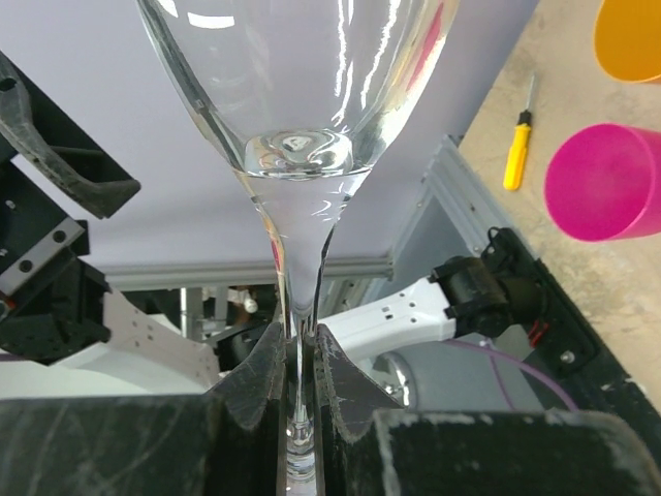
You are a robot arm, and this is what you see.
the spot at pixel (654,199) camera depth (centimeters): 29.0
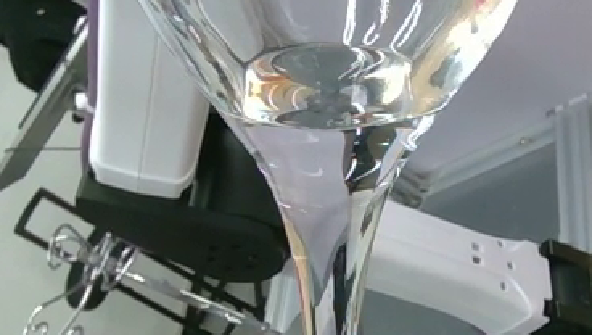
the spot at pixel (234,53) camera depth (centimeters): 9.1
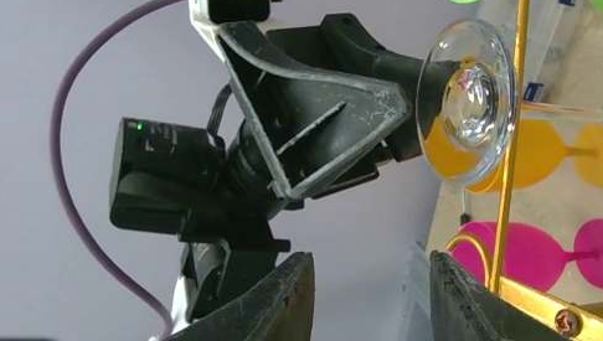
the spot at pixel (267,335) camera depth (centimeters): 8.7
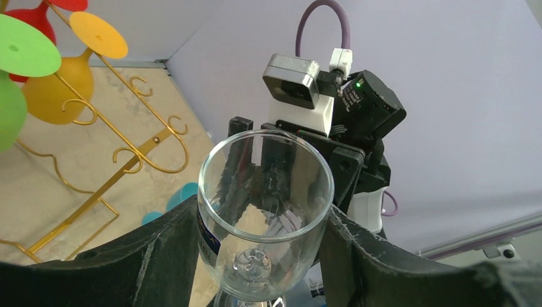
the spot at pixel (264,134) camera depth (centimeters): 12.8
